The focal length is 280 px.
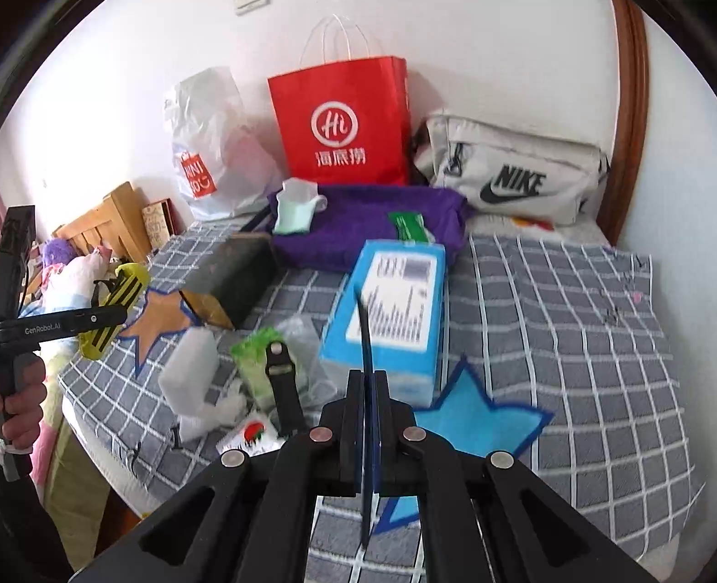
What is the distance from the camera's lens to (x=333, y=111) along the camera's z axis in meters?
0.410

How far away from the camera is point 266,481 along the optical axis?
61mm

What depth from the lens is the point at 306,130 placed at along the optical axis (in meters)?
0.448

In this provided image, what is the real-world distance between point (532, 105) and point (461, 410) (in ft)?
1.891

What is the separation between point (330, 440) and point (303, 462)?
0.012 metres

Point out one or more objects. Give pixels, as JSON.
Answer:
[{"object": "thin black strap", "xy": [365, 325]}]

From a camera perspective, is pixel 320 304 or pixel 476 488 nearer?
pixel 476 488

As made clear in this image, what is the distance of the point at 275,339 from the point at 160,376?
0.393ft

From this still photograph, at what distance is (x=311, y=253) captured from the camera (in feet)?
1.174

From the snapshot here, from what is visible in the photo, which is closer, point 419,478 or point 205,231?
point 419,478

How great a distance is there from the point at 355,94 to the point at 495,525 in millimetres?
512

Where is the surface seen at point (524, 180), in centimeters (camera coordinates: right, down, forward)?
(27.1, -18.8, 38.0)

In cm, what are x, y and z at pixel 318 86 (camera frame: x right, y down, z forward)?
(-7.0, -34.9, 38.3)

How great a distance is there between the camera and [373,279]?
263 millimetres

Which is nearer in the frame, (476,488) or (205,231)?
(476,488)

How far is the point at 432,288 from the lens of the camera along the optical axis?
0.804 feet

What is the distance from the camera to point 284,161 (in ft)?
1.831

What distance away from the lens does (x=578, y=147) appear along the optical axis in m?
0.328
